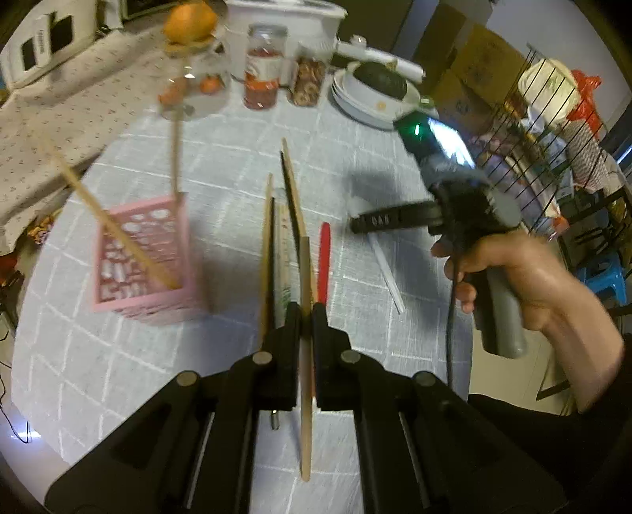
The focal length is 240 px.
How far is the surface at x=406, y=361 from me, looking through this camera? In millimeters, please. Answer in JSON.

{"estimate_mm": 230}

Now determine: the surface at x=382, y=136 or the surface at x=401, y=195, which is farther from the camera? Answer in JSON.

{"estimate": "surface at x=382, y=136"}

Which sits closer to the camera, the surface at x=219, y=213 or the surface at x=162, y=385, in this frame? Answer in JSON.

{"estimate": "surface at x=162, y=385"}

Please compare the surface at x=164, y=80 and the surface at x=440, y=80 and say which is nearer to the camera. Answer in JSON.

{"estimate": "surface at x=164, y=80"}

How much distance lies between the surface at x=162, y=385 and the surface at x=406, y=361, point to point? In millimeters, please. Answer in JSON.

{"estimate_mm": 253}

Compute the norm of the vector from the surface at x=401, y=195 to the surface at x=382, y=136. In millimeters, please. Answer in JSON.

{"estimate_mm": 132}

